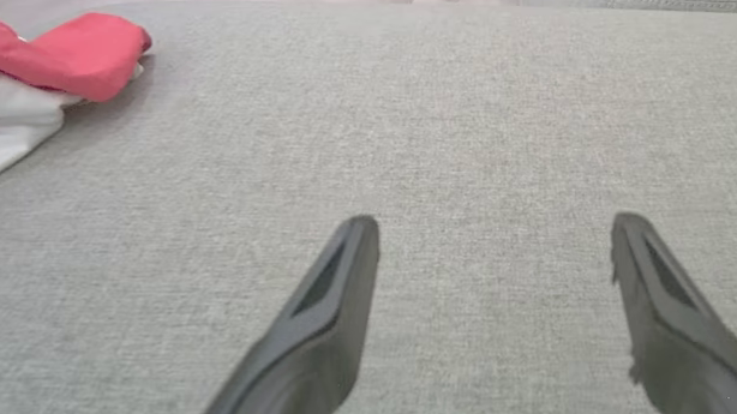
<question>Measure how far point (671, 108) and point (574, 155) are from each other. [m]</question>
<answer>0.064 m</answer>
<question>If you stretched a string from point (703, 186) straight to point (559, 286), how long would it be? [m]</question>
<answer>0.078 m</answer>
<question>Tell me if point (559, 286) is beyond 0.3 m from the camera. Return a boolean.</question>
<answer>false</answer>
